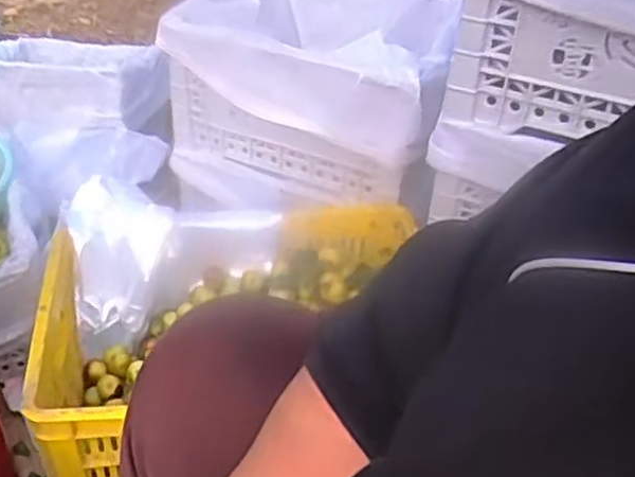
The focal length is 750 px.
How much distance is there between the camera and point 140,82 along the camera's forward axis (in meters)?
1.803

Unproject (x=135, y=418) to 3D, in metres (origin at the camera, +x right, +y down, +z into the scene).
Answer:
(-0.150, 0.147, 0.600)

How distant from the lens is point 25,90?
178.0 cm

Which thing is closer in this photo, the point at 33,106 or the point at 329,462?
the point at 329,462

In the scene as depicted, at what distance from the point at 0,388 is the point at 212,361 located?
0.681 metres

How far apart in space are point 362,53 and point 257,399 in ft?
1.938

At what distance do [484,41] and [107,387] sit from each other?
678mm

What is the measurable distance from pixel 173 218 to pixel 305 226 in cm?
19.3

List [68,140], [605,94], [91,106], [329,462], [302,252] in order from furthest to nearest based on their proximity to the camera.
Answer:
1. [91,106]
2. [68,140]
3. [302,252]
4. [605,94]
5. [329,462]

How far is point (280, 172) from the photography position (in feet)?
4.092

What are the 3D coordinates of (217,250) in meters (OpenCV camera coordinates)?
(-0.147, 0.018, 1.076)

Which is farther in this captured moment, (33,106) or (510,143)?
(33,106)

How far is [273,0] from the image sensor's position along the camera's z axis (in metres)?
1.303

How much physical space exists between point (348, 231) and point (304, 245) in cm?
7.8

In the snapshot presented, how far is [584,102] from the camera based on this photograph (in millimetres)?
869

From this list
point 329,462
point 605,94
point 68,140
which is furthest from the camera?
point 68,140

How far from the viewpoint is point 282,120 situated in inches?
45.45

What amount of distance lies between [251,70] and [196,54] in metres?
0.093

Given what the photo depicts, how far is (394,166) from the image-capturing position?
3.742ft

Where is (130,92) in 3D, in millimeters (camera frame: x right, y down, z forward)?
(-462, -357, 1816)

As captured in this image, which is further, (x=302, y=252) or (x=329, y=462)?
(x=302, y=252)

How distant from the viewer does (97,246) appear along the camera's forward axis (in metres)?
1.054

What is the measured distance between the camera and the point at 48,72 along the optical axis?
174.1 cm
